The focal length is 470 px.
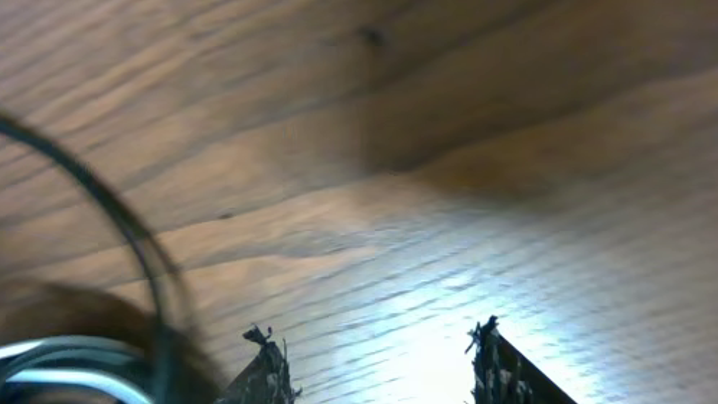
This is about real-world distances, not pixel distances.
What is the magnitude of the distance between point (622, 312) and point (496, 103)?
0.233ft

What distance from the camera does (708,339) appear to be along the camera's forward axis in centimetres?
12.9

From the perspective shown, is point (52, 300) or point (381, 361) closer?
point (381, 361)

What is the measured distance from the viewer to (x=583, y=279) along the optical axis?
13.4 centimetres

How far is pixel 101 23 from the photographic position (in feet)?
0.52

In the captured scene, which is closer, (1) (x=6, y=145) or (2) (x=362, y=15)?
(2) (x=362, y=15)

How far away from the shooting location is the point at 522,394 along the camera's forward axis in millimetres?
70

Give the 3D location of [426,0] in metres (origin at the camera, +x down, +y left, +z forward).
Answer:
(-0.057, -0.019, 0.133)

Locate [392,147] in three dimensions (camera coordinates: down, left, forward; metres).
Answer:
(-0.016, -0.010, 0.142)

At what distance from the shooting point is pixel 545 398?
0.07m

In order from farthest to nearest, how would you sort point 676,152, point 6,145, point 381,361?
point 6,145 > point 381,361 > point 676,152

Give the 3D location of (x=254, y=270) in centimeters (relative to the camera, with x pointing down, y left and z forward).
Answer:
(2.3, 3.5, 16.0)

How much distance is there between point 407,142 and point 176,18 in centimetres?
8.5

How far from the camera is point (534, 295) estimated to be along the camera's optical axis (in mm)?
138

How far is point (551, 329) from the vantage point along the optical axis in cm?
13.8

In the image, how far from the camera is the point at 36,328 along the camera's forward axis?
0.611ft

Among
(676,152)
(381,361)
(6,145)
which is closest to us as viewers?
(676,152)

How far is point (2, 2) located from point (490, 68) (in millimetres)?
169

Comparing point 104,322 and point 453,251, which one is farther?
point 104,322

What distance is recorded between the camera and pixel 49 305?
0.18 meters

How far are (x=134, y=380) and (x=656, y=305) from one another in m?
0.18
